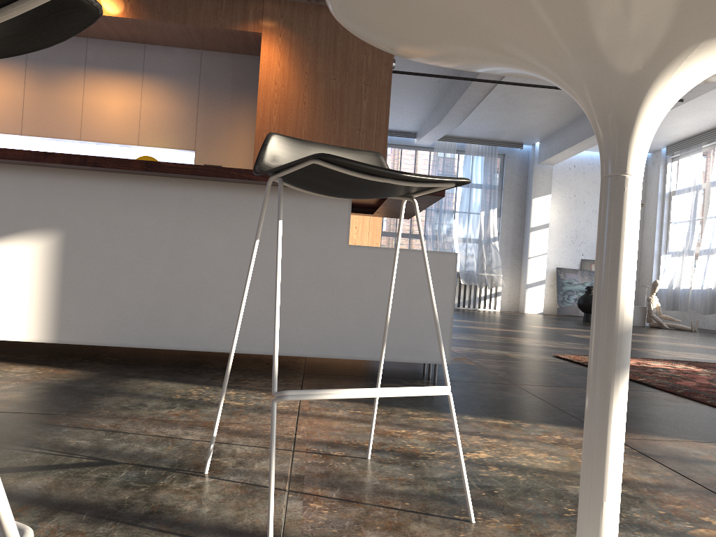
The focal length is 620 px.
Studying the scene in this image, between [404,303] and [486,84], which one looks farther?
[486,84]

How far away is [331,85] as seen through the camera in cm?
506

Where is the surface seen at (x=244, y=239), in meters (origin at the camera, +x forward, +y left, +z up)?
(2.93, 0.66, 0.20)

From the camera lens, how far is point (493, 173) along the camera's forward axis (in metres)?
14.5

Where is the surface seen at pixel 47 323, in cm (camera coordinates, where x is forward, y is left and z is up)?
(284, 154, -19)

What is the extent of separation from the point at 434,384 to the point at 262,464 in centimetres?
160

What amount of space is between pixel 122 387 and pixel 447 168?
496 inches

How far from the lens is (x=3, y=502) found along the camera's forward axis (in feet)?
1.50

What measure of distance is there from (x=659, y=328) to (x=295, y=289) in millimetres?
9976

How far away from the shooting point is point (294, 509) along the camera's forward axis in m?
1.30

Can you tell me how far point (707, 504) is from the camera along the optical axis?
1.52m

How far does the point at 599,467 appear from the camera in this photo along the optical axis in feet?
2.59

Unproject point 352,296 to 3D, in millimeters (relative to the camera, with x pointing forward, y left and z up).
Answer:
(2989, 153, -68)

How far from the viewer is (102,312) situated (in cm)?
286

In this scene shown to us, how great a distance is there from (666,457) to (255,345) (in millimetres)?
1814

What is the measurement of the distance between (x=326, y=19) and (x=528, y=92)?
21.6 ft

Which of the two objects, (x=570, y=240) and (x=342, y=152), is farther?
(x=570, y=240)

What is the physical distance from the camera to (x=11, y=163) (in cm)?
279

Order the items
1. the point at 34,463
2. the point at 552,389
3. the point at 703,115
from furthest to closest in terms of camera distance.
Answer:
the point at 703,115 > the point at 552,389 > the point at 34,463

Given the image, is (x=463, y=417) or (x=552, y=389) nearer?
(x=463, y=417)

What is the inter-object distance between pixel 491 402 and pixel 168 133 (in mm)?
4079

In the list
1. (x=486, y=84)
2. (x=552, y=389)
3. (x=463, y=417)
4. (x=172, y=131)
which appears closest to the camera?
(x=463, y=417)

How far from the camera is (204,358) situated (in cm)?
344
